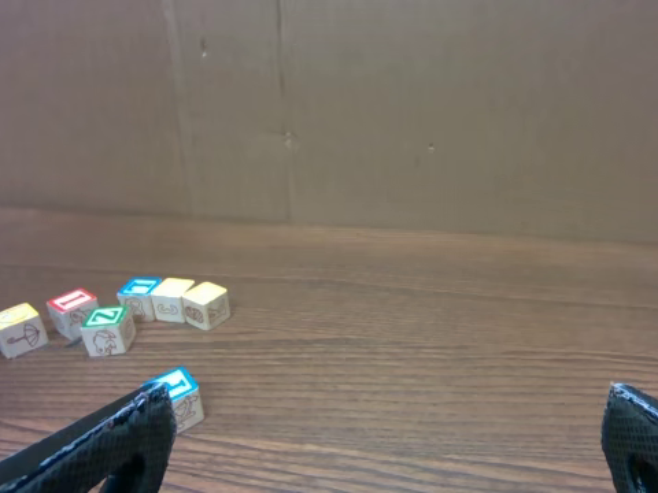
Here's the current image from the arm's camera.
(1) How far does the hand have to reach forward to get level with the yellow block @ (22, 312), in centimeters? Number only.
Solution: 24.3
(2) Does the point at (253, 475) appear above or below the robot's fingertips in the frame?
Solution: below
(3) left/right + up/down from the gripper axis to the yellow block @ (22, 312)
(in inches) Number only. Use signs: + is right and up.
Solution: -12.2, -5.4
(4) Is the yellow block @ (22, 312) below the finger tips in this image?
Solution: no
